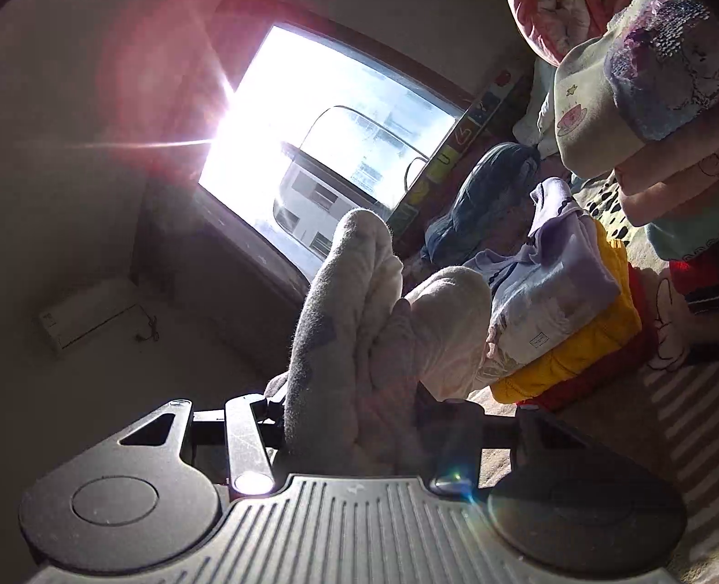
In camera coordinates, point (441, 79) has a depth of 51.7 in.
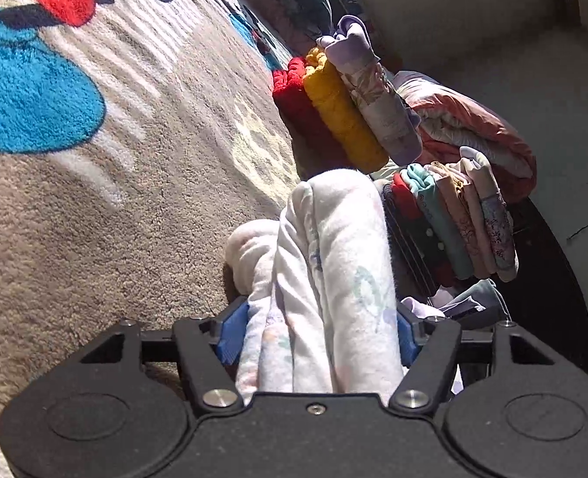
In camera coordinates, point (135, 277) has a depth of 4.5 in.
